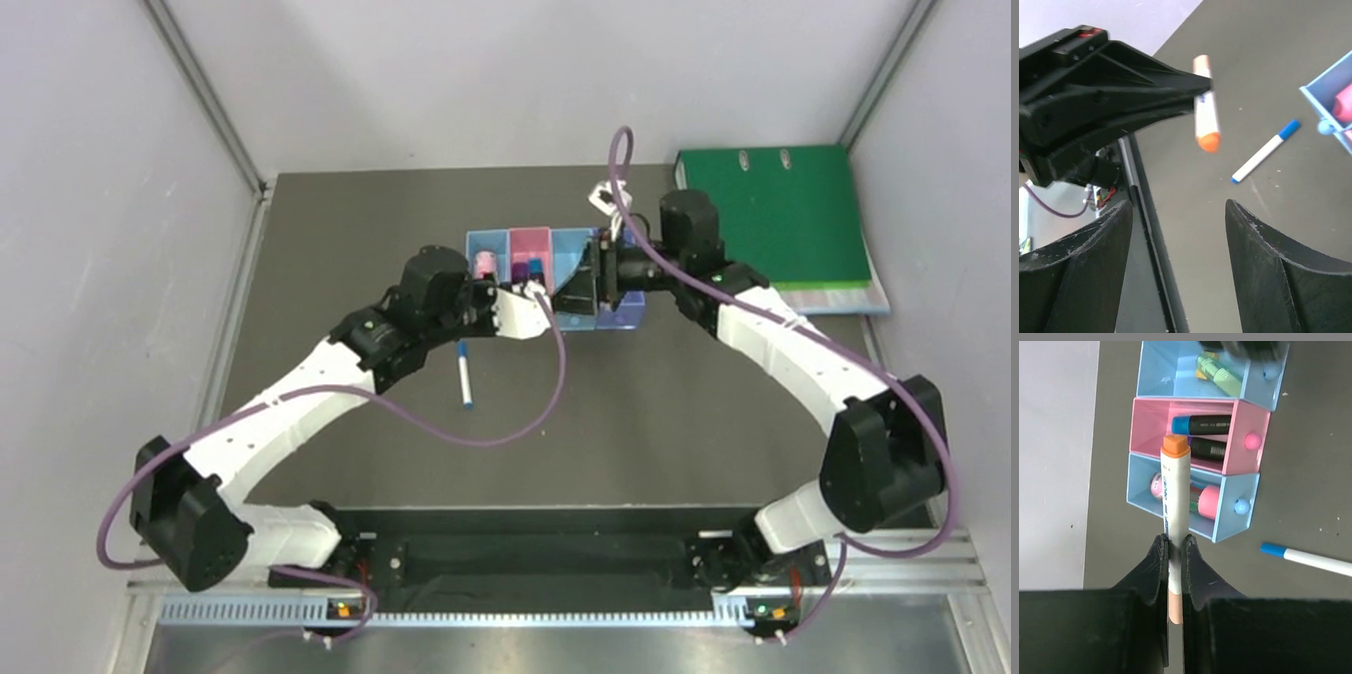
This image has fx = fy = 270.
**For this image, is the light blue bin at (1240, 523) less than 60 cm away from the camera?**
yes

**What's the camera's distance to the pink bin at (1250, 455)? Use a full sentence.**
The pink bin at (1250, 455) has a depth from the camera of 31.7 cm.

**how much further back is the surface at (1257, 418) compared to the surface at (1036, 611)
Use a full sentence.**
The front-to-back separation from the surface at (1036, 611) back to the surface at (1257, 418) is 27.3 cm.

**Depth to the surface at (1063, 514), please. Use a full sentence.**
The surface at (1063, 514) appears at a camera distance of 58.3 cm.

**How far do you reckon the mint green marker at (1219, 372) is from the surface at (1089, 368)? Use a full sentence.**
The straight-line distance between the mint green marker at (1219, 372) and the surface at (1089, 368) is 32.7 cm.

